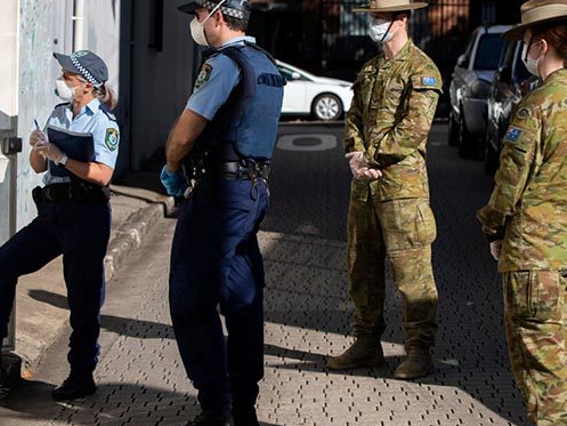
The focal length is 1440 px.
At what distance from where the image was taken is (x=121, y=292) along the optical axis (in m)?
10.9

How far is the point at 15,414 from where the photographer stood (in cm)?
747

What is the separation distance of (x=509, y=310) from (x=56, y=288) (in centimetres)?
516

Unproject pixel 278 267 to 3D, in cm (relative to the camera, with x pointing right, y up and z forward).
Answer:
(-4, -46, 1194)

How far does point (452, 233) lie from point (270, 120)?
720 centimetres

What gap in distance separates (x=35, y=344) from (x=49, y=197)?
64.2 inches

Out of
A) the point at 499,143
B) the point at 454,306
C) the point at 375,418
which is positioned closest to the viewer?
the point at 375,418

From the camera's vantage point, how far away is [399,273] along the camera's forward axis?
8.00 m

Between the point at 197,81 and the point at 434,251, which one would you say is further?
the point at 434,251

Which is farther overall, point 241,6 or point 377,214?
point 377,214

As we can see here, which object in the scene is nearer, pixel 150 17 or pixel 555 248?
pixel 555 248

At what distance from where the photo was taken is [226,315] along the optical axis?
264 inches

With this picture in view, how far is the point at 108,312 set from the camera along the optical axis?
10141 millimetres

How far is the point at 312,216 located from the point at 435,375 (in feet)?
22.1

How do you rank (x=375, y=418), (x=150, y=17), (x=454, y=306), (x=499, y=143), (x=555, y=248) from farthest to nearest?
1. (x=150, y=17)
2. (x=499, y=143)
3. (x=454, y=306)
4. (x=375, y=418)
5. (x=555, y=248)

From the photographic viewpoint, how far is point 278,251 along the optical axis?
12717mm

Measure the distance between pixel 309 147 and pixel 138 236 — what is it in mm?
9039

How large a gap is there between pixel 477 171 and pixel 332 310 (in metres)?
8.68

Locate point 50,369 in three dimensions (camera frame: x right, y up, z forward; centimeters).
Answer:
(-137, -92, 843)

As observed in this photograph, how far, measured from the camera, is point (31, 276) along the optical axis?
1060 centimetres

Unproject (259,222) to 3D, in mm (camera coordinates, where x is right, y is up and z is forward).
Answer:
(-113, -43, 6742)

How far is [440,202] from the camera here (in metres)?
15.7

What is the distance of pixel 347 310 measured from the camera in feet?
33.4
